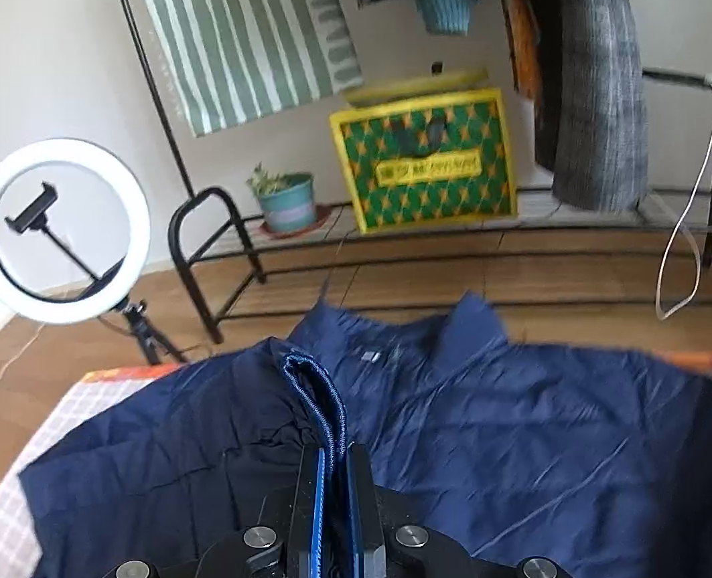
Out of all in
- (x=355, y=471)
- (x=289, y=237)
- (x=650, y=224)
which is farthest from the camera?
(x=289, y=237)

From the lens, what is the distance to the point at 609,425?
237 mm

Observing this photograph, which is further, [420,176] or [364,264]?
[364,264]

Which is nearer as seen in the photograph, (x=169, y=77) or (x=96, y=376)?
(x=96, y=376)

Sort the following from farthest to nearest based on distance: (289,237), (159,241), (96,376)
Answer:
(159,241)
(289,237)
(96,376)

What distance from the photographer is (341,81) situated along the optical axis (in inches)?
30.47

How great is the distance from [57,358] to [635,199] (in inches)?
72.83

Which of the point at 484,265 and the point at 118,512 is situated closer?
the point at 118,512

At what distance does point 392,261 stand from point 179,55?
77.7 centimetres

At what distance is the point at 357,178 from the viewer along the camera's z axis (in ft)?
2.645

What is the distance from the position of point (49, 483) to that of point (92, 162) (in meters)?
0.340

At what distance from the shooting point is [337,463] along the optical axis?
0.359 ft

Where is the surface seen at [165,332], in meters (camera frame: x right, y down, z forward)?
(-0.621, 0.129, 1.221)

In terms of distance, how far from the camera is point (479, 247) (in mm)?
1112

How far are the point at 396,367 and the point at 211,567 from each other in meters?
0.308

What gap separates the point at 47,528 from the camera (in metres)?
0.240

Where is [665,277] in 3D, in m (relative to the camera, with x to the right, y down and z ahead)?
(0.807, -0.064, 0.842)

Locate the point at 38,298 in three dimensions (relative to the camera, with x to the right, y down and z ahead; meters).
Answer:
(-0.417, -0.004, 0.420)

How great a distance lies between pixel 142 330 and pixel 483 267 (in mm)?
828

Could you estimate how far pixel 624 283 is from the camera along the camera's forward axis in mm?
863

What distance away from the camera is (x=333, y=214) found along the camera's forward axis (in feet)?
3.333

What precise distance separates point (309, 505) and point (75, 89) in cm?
178.1

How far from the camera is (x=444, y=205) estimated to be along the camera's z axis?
0.798 meters
